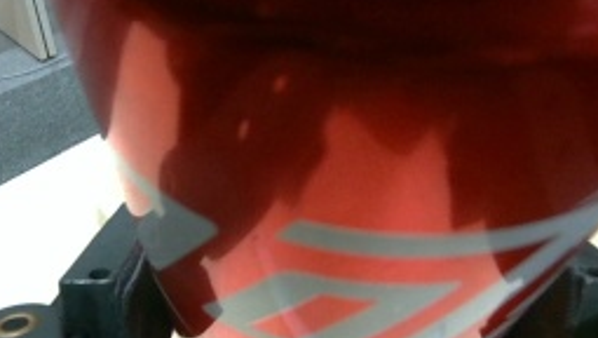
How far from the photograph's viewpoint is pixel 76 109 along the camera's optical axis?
1464 mm

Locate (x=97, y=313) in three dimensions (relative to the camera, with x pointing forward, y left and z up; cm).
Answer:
(6.8, 2.8, -2.0)

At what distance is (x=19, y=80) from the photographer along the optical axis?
60.24 inches

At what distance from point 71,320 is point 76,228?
352mm

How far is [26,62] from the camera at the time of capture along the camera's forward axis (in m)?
1.604

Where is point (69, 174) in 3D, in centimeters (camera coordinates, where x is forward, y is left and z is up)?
(42.9, 19.7, -0.5)

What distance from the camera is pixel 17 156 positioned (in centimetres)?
130.6

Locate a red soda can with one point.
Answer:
[395, 200]

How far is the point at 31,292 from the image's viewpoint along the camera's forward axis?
34.6 cm

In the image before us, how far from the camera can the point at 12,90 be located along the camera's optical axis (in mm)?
1496

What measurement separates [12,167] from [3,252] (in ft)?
3.417

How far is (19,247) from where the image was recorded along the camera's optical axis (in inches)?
14.62

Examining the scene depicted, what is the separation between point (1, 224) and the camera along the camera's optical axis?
15.18 inches
